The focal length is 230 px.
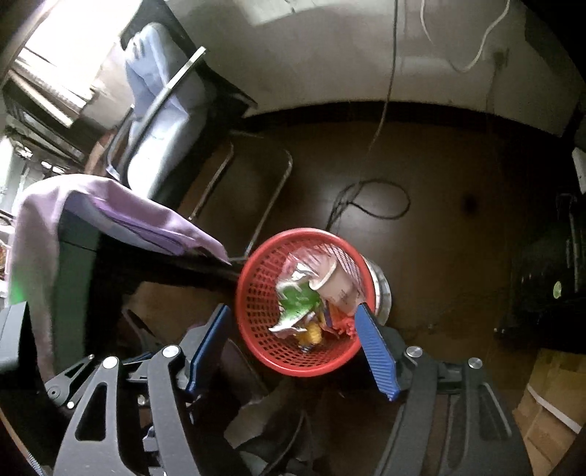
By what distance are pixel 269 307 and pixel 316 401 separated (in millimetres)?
469

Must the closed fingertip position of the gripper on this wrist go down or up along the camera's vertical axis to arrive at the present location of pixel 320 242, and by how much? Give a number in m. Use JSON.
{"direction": "up", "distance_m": 0.047}

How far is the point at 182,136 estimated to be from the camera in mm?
460

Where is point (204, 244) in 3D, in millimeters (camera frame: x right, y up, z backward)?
(-123, 6, -293)

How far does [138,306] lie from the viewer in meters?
1.15

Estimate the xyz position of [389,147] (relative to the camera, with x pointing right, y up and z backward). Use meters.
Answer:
(0.365, 0.393, -0.747)

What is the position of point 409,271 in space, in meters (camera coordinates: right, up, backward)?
(0.349, -0.067, -0.617)

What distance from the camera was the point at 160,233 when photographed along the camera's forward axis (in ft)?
0.74

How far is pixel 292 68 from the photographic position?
632 millimetres

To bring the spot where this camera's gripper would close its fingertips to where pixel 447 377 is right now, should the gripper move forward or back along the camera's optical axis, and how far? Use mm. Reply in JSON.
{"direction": "back", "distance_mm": 69}

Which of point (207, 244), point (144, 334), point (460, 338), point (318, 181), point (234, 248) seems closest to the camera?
point (207, 244)

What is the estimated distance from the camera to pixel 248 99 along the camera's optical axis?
0.56 metres

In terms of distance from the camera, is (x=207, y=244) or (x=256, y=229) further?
(x=256, y=229)

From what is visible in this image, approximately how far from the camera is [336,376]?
0.62 metres

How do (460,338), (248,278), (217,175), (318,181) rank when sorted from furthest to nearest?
(217,175) → (318,181) → (460,338) → (248,278)

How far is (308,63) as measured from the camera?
59.6cm

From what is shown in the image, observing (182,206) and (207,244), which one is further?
(182,206)

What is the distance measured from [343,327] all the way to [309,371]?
101mm

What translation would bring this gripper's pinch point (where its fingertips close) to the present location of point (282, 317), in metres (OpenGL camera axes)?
(-0.023, -0.087, -0.265)

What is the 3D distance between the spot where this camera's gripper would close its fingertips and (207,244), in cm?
21.4

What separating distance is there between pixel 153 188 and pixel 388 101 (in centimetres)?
80.9

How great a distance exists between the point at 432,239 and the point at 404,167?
0.28 meters

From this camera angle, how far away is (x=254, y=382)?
67.6 centimetres

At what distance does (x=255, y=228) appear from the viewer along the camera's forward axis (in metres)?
0.91

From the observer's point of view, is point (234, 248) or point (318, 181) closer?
point (318, 181)

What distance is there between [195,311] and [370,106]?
115.2 centimetres

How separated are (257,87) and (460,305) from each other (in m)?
1.09
